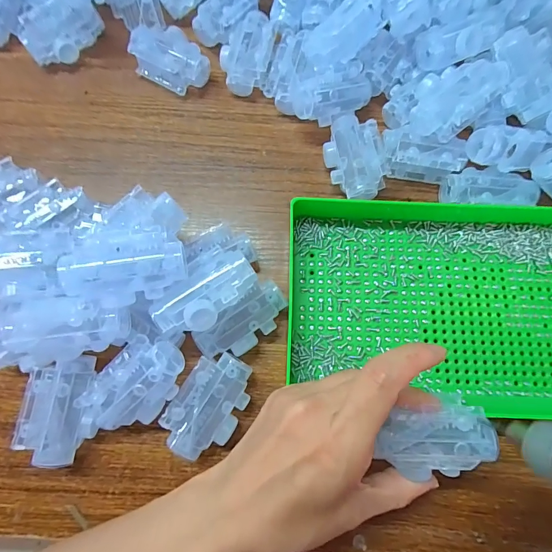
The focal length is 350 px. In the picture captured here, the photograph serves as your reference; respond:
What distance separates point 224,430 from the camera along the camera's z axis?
234mm

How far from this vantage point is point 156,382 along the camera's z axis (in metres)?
0.21

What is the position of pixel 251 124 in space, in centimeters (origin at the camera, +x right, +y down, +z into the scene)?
(-2.2, -13.6, 31.2)

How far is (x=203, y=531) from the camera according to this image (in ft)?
0.58

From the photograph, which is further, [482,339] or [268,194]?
[268,194]

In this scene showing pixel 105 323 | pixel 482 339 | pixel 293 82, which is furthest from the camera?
pixel 293 82

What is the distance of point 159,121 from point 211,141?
51mm

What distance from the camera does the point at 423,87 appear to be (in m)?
0.27

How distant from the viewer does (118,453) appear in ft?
0.81

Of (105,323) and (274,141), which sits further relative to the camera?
(274,141)

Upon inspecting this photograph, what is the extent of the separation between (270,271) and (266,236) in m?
0.03

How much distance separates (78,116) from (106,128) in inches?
1.10

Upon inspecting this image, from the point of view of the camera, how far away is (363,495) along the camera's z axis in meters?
0.18

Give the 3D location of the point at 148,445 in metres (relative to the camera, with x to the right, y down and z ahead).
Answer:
(-0.091, 0.121, 0.248)

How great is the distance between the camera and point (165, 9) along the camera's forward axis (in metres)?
0.32

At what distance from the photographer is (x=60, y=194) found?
10.28 inches

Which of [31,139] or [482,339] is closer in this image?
[482,339]

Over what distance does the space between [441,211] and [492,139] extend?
0.206 ft

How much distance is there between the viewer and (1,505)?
23.5cm

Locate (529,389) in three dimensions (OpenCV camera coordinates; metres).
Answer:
(0.182, 0.082, 0.249)

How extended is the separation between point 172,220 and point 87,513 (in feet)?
0.68

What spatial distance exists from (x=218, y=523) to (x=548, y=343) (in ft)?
0.84

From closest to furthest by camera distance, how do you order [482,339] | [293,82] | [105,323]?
[105,323]
[482,339]
[293,82]
